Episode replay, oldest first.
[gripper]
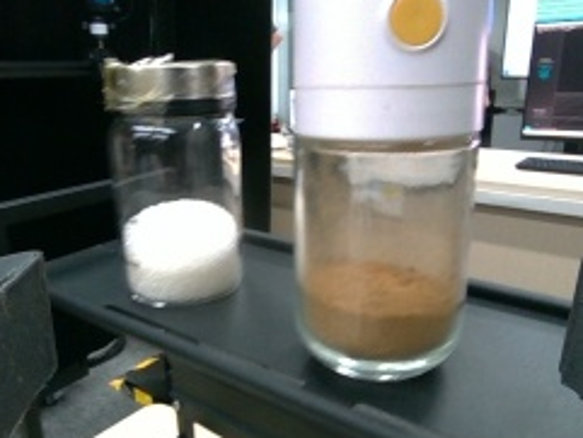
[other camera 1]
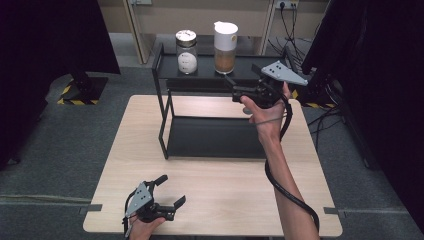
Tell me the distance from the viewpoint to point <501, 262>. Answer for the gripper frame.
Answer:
1.53 m.
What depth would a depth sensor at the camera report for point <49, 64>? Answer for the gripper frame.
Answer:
1.27 m.
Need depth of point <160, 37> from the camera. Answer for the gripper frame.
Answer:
1.39 m.
